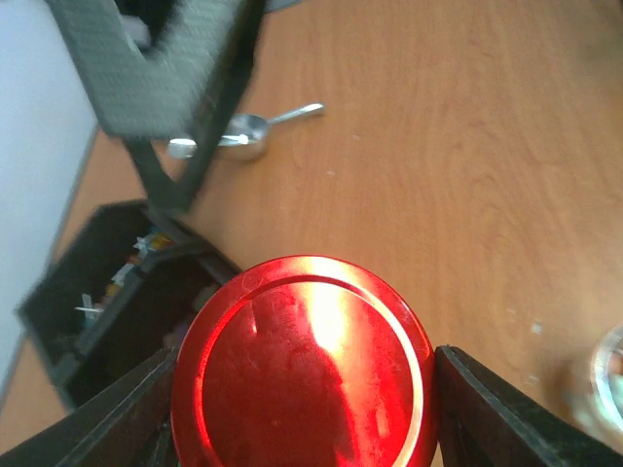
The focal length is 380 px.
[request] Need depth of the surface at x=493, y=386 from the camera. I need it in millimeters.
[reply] 69 mm.
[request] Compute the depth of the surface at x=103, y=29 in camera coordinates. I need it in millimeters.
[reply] 70 mm.
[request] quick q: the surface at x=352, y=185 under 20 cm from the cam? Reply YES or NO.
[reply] NO.
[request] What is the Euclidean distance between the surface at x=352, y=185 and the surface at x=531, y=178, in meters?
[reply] 0.16 m.
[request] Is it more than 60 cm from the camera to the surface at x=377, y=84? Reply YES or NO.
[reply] NO.
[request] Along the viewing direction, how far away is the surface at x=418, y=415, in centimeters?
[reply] 8 cm.
